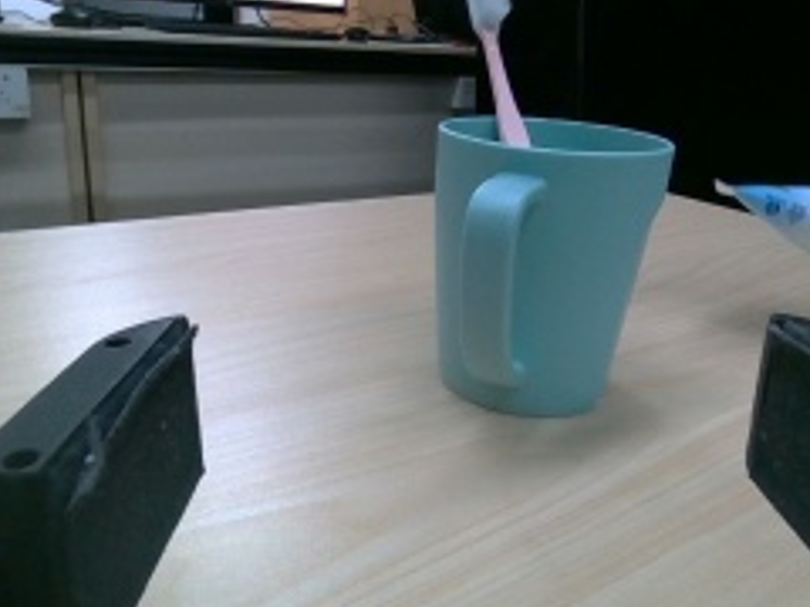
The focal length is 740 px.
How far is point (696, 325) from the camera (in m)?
0.375
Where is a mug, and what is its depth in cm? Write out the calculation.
Position in the image: (548, 268)
Edge pixels: (436, 257), (634, 277)
Size in pixels = sqrt((634 - 436)**2 + (277 - 257)**2) = 199 px
Real size ~ 7.1 cm
Distance from the camera = focal length * real size / size in pixels = 740 * 7.1 / 199 = 26.4 cm
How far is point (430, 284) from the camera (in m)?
0.411
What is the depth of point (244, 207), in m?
1.594
